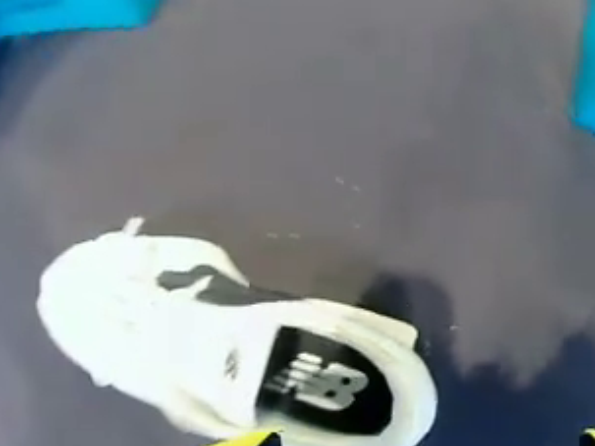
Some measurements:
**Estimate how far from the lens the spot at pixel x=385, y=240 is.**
287 mm

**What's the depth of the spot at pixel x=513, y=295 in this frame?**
265 mm

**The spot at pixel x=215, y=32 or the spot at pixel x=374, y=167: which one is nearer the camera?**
the spot at pixel x=374, y=167

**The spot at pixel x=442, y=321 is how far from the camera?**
270 mm

